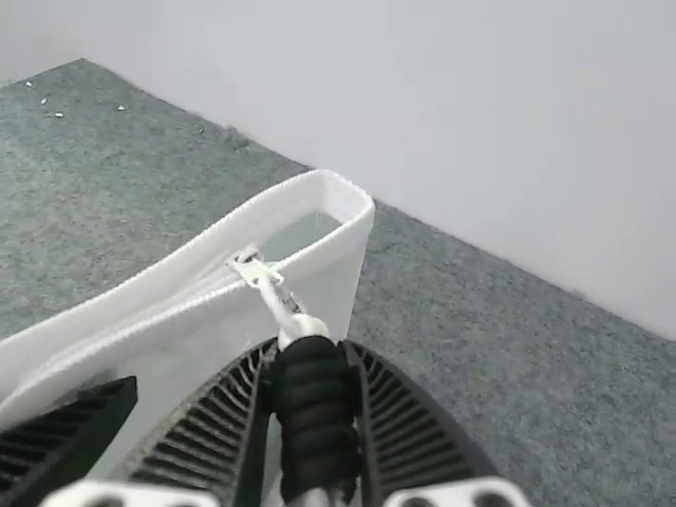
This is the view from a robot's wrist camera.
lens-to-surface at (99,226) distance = 42 cm
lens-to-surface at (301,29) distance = 45 cm
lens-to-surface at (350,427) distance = 10 cm
